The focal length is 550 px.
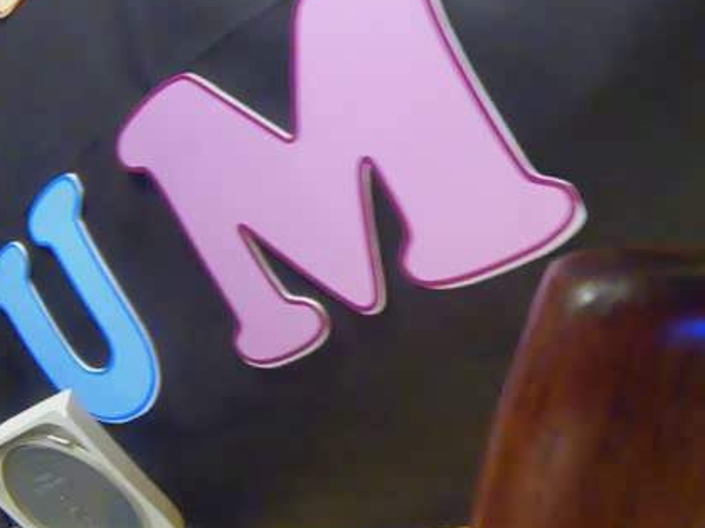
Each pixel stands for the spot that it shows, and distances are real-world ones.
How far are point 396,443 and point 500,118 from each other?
1.295ft

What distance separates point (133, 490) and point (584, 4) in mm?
651

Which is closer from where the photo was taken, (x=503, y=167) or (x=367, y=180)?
(x=503, y=167)

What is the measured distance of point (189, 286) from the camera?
0.539 m

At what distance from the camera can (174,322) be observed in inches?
22.40

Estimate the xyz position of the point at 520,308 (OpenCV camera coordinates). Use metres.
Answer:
(0.140, 0.043, 0.434)

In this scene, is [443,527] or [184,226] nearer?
[184,226]

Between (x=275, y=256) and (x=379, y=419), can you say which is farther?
(x=379, y=419)

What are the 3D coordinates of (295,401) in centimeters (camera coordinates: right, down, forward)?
(-6.9, 16.4, 57.0)

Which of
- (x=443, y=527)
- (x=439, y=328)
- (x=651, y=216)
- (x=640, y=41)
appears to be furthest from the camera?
(x=443, y=527)

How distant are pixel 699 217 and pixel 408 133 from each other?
240 millimetres

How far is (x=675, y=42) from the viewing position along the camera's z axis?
0.307 meters

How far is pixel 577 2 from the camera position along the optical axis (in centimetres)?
32.1

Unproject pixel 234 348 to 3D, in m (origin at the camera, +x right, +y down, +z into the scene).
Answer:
(-0.128, 0.097, 0.554)

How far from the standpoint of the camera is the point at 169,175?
0.496m

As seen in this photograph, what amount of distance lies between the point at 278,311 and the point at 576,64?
1.160 feet

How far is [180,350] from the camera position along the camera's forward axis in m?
0.585

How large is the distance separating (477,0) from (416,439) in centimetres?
47.5

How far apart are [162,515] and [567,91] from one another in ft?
1.992

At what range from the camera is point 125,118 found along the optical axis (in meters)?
0.502

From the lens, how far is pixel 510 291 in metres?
0.429

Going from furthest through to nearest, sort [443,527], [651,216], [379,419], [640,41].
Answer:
[443,527] > [379,419] > [651,216] > [640,41]

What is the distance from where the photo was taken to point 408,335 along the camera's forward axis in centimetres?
48.2
